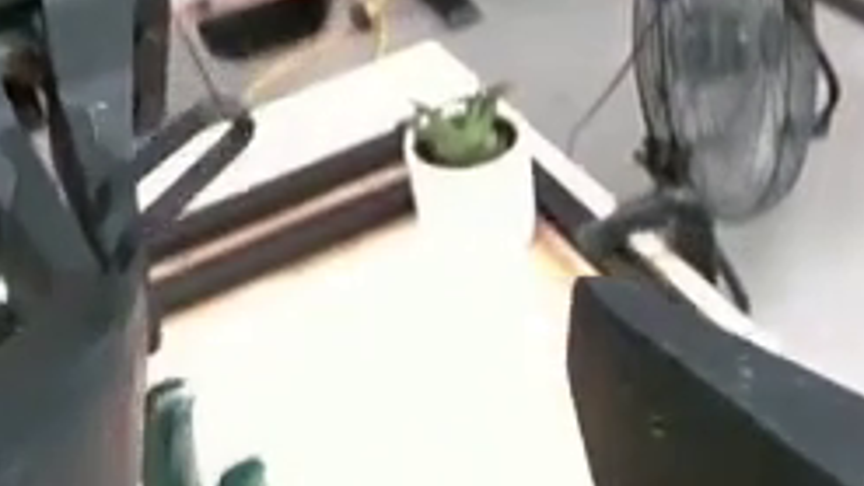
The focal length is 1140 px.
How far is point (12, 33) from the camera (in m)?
0.256
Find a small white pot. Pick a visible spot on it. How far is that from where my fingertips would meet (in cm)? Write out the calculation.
Where the fingertips would meet: pixel (381, 314), depth ≈ 10.9 cm
Small white pot: pixel (470, 197), depth ≈ 68.8 cm
Ahead = object depth - fingertip depth = 68.8 - 10.9 = 57.9 cm
Right of the fingertips ≈ 11.0 cm
Down from the fingertips ≈ 2.8 cm
Total distance = √(ahead² + right² + down²) = √(57.9² + 11.0² + 2.8²) = 59.0 cm
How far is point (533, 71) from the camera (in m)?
2.357
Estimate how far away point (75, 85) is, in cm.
24.2
